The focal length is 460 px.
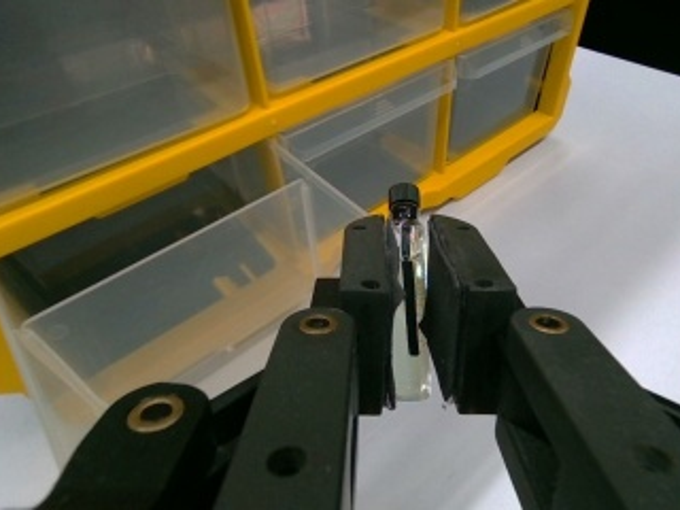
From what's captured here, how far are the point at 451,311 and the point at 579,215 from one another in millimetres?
275

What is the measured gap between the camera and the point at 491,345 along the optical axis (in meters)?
0.080

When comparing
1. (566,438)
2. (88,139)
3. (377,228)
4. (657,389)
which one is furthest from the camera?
(657,389)

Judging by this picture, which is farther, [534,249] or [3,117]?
[534,249]

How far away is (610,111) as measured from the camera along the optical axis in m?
0.401

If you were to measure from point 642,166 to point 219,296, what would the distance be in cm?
33.3

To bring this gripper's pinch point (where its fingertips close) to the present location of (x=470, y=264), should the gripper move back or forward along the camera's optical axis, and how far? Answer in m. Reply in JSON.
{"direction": "back", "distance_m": 0.027}

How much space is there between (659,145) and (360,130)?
0.288 metres

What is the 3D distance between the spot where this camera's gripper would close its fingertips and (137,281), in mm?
110

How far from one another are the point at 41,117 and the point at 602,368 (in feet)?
0.574

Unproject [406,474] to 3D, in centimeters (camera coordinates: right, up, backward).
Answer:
(3.0, -9.9, -20.4)

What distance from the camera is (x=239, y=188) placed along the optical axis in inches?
9.27

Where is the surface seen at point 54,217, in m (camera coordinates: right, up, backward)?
(-0.100, 0.013, -0.169)

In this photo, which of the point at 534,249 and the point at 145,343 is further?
the point at 534,249

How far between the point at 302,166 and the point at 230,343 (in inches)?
3.74

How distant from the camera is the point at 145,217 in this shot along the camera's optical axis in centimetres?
21.6

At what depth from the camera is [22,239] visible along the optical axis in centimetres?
16.6

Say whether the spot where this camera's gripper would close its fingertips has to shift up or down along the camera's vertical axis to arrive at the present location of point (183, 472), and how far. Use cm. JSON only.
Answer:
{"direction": "down", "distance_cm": 1.8}

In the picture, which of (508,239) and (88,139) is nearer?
(88,139)

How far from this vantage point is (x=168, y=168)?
18.5 cm

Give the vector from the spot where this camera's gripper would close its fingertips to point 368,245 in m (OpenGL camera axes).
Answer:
(-0.013, 0.009, 0.018)

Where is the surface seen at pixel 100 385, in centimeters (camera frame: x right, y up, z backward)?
(-9.4, -5.2, -19.0)

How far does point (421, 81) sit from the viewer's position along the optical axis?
247 mm

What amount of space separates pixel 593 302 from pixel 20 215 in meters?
0.277

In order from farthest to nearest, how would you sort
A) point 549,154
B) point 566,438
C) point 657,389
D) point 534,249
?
point 549,154 → point 534,249 → point 657,389 → point 566,438

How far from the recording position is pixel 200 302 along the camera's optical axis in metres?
0.200

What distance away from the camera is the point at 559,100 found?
35.1cm
